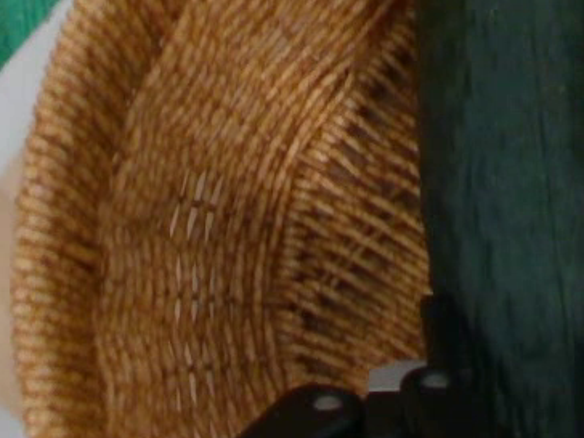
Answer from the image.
**So how far is point column 478, row 361 from the point seen at column 506, row 162, in m? Roughly is fine. Digits only.**
0.04

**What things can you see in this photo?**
A brown woven basket, a large dark green object, black gripper parts at the bottom, and a bit of bright green in the top left corner.

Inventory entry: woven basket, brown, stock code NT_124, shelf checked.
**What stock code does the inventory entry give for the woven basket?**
The stock code given is NT_124.

**Of point column 109, row 360 and point column 552, row 387, which is a longer way from the camera?**
point column 109, row 360

**Depth estimate for the point seen at column 506, row 162, please. In m, please. Roughly is fine. Digits only.**
0.20

**Point column 105, row 64 and point column 251, row 255: which of them is farther from the lens?**
point column 251, row 255

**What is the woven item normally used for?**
Holding or carrying things

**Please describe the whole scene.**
A close view looks into a brown woven basket with a thick rounded rim. A long dark green object covers the right side of the view, and black gripper parts show along the bottom. Pale areas and a small patch of bright green appear past the rim on the left.

